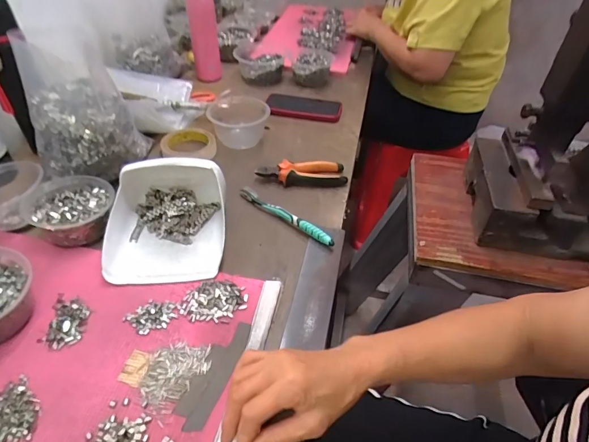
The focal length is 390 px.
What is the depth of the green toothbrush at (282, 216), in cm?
58.6
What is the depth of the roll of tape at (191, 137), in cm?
72.3
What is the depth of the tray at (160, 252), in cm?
52.6
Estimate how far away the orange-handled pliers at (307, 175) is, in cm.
65.9
